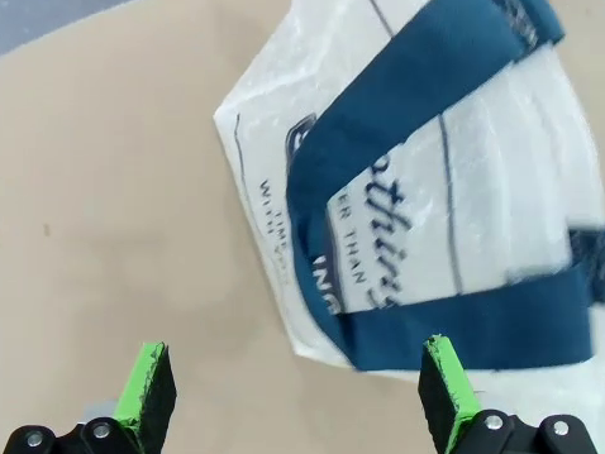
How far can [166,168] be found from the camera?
0.412 metres

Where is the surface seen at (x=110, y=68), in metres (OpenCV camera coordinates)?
(-0.186, -0.156, 0.404)

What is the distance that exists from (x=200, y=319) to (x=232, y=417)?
100 mm

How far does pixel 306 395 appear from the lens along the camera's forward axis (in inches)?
16.72

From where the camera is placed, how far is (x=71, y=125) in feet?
1.283

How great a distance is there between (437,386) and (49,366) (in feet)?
1.225

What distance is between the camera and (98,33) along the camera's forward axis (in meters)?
0.403

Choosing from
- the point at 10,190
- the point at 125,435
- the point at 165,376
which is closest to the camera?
the point at 125,435

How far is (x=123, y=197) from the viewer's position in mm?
399

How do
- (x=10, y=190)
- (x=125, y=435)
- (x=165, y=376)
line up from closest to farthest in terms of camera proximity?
(x=125, y=435)
(x=165, y=376)
(x=10, y=190)

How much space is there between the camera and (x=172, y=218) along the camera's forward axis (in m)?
0.409

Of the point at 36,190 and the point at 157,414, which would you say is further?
the point at 36,190

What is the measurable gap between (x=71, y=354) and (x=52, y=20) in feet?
3.757

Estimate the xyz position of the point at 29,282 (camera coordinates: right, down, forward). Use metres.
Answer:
(-0.251, 0.049, 0.369)

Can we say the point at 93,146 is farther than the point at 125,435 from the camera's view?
Yes

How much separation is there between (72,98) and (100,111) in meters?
0.033

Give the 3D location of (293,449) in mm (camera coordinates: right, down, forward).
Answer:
(-9, 219, 416)

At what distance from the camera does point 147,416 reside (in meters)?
0.109

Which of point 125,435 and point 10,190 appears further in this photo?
point 10,190

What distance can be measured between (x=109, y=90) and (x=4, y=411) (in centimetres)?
32.6

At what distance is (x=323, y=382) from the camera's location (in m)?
0.430

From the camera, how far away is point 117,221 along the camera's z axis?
396 millimetres

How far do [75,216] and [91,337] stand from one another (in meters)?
0.111
